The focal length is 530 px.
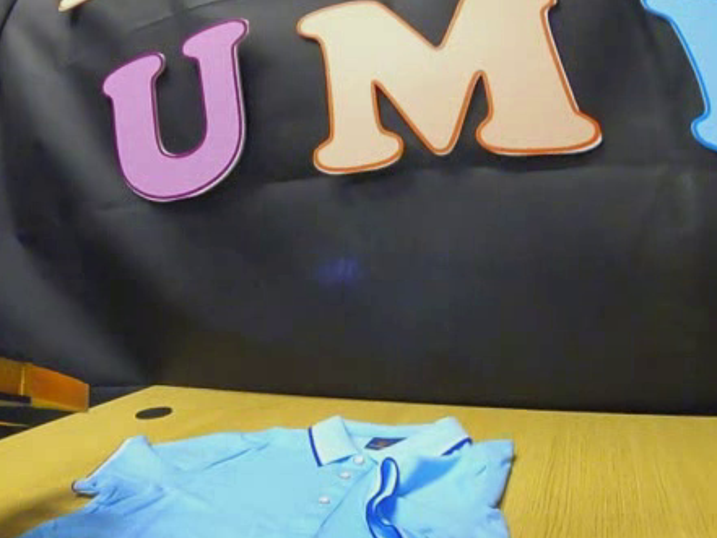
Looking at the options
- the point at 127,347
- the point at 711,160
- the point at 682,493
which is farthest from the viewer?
the point at 127,347

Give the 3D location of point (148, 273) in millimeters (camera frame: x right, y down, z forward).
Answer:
(-327, -2, 776)

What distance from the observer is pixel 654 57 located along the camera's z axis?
1.747 ft

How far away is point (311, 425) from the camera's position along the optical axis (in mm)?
588

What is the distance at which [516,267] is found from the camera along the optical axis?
23.87 inches

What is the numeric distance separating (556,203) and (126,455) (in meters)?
0.579

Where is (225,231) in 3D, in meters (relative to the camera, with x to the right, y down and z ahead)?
(-0.187, -0.065, 0.726)

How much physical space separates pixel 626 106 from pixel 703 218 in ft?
0.572

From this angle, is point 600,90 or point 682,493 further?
point 600,90

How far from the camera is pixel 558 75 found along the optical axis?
580 mm

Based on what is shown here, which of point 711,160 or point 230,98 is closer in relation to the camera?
point 711,160

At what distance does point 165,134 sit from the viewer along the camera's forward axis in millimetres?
740

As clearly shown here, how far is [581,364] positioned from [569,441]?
137mm

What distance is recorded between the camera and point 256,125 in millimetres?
699

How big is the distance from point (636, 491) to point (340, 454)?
10.86 inches

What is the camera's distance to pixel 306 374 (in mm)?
709

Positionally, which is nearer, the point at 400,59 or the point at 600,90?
the point at 600,90

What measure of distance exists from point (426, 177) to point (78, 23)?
763 millimetres

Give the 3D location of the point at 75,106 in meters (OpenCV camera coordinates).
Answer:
(-0.487, -0.364, 0.801)

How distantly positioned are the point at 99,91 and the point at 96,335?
0.496 m

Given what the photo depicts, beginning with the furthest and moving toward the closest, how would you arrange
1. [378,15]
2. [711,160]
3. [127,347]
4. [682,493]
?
[127,347] > [378,15] > [711,160] > [682,493]

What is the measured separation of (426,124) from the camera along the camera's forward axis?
25.05 inches

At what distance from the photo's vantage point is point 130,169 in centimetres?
76.7
